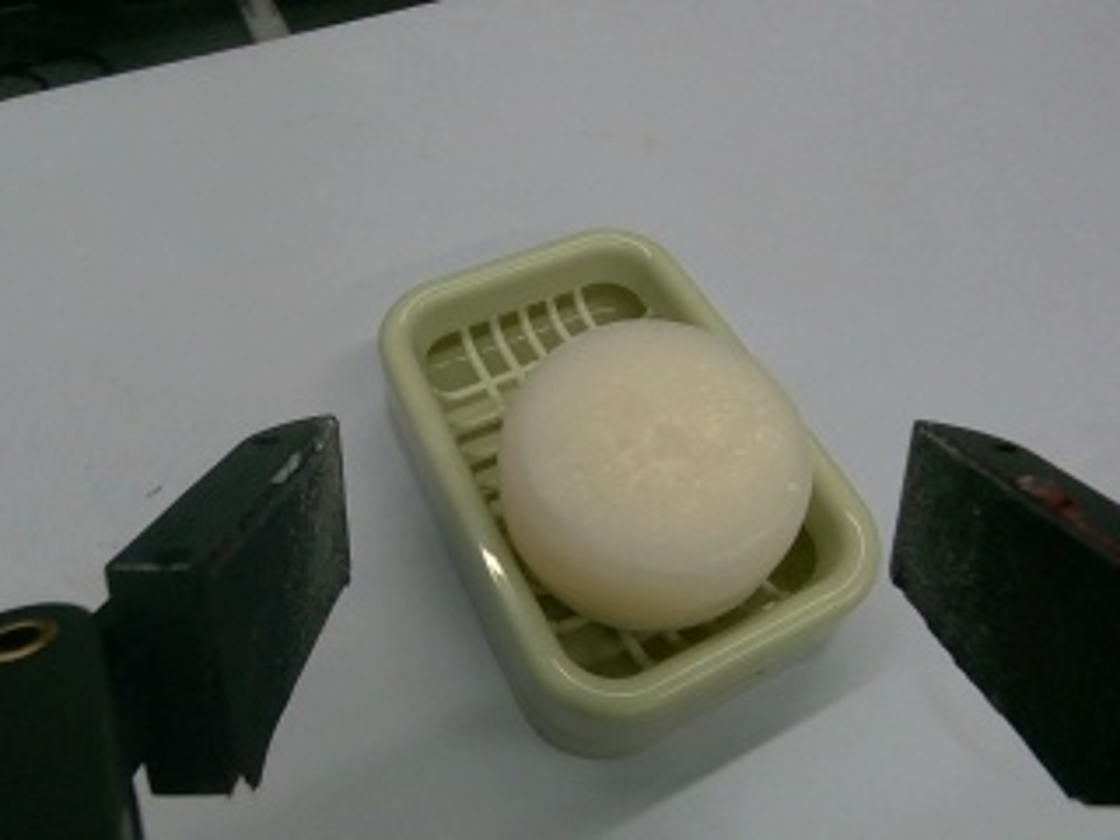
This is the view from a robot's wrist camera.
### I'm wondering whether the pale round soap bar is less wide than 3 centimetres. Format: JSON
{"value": false}

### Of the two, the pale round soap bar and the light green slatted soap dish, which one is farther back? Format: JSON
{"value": "light green slatted soap dish"}

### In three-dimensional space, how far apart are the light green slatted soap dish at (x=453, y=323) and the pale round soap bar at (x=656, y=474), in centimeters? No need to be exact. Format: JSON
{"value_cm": 8}

